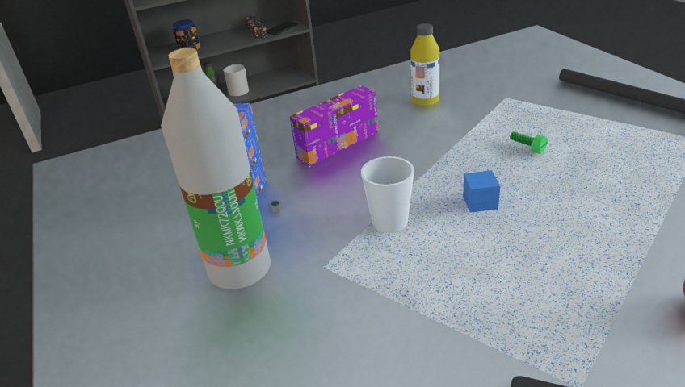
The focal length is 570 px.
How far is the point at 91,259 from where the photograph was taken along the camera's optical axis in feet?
2.716

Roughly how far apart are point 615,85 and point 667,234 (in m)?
0.416

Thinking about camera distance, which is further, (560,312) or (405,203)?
(405,203)

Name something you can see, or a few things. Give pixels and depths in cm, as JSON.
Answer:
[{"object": "block", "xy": [481, 191], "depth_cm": 81.5}, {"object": "bottle", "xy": [214, 175], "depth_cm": 64.7}, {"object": "cup", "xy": [388, 197], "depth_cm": 76.7}, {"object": "bolt", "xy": [528, 140], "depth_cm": 94.9}]

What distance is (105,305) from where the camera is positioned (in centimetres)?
74.6

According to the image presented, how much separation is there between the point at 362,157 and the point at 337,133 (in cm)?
6.1

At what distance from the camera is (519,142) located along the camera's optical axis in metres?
0.966

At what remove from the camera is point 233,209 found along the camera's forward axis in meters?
0.682

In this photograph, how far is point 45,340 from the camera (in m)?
0.705

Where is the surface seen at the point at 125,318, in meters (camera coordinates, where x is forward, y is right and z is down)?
(0.725, -0.278, 0.160)

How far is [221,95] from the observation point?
0.638 m

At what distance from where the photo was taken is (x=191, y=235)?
2.801 feet

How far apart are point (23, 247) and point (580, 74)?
1.959 metres

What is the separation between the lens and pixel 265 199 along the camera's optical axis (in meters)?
0.912

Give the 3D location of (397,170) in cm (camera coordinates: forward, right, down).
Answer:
(81.6, 7.9, -3.3)

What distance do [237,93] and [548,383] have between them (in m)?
2.052

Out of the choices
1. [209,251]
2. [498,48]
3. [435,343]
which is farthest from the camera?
[498,48]

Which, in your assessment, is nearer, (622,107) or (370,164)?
(370,164)
